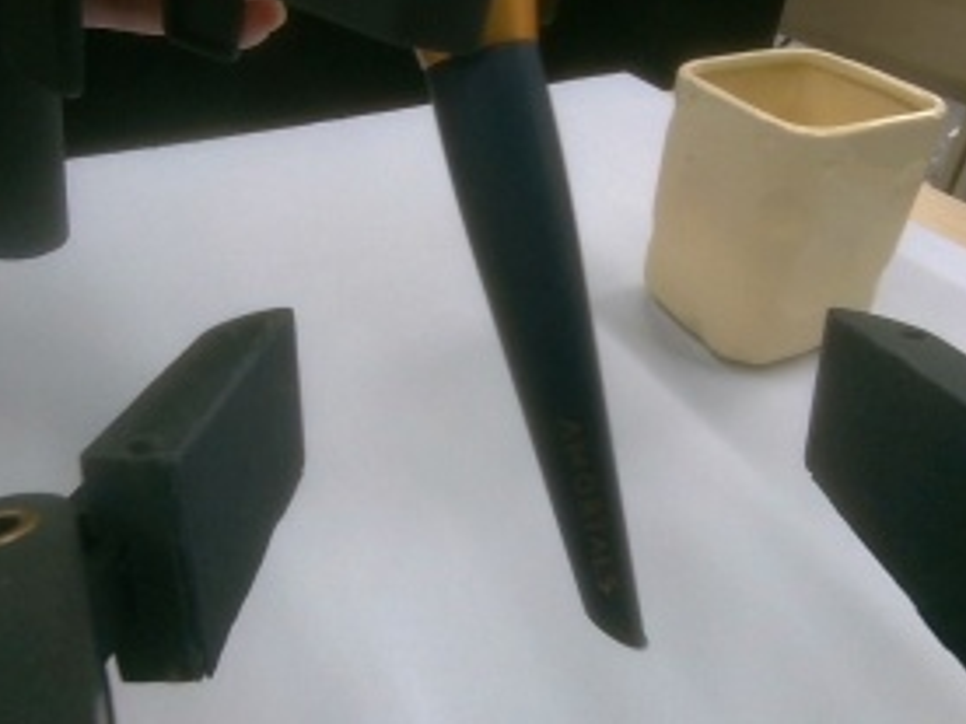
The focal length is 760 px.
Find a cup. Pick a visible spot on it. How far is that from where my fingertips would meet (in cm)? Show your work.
Where the fingertips would meet: at (546, 348), depth ≈ 11.2 cm
Cup: at (792, 208), depth ≈ 27.4 cm
Forward = object depth - fingertip depth = 27.4 - 11.2 = 16.2 cm
Right of the fingertips ≈ 10.2 cm
Down from the fingertips ≈ -4.1 cm
Straight-line distance = √(forward² + right² + down²) = √(16.2² + 10.2² + (-4.1)²) = 19.6 cm
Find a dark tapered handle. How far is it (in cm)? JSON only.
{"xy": [540, 323], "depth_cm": 11.2}
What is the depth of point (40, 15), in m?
0.119
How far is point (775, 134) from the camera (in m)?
0.265
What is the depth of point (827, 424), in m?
0.103
